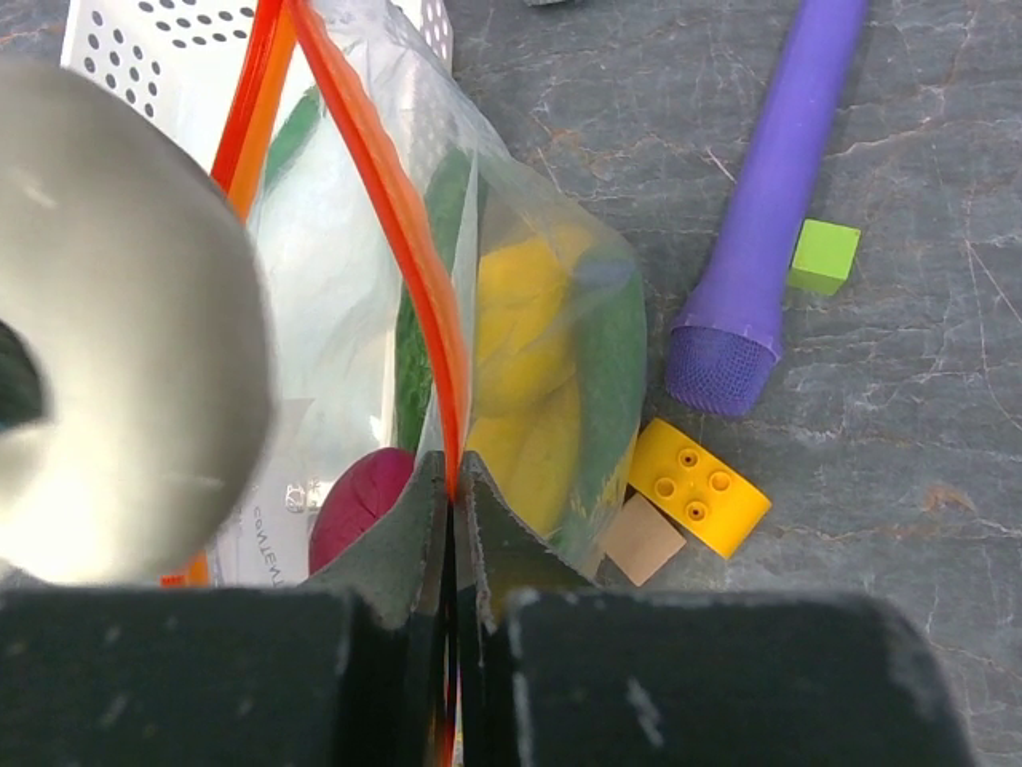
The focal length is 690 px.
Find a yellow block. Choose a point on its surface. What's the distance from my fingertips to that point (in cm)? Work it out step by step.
Where the fingertips would meet: pixel (452, 463), depth ≈ 15.0 cm
Yellow block: pixel (697, 480), depth ≈ 29.6 cm
Ahead = object depth - fingertip depth = 29.6 - 15.0 = 14.6 cm
Right of the fingertips ≈ 10.4 cm
Down from the fingertips ≈ 2.4 cm
Total distance = sqrt(ahead^2 + right^2 + down^2) = sqrt(14.6^2 + 10.4^2 + 2.4^2) = 18.1 cm
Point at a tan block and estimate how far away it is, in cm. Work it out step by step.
Location: (644, 540)
Edge pixels: (616, 517), (664, 565)
Size in pixels = sqrt((664 - 616)^2 + (565 - 517)^2) = 68 px
Physical size ≈ 2.9 cm
Distance from the camera = focal length * physical size / size in pixels = 690 * 2.9 / 68 = 29.4 cm
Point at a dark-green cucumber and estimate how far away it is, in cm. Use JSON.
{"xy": [609, 344], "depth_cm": 30.5}
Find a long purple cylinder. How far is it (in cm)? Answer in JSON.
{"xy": [776, 176], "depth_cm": 31.4}
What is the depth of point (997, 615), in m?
0.291
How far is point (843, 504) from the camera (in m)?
0.313
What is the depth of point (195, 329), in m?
0.067
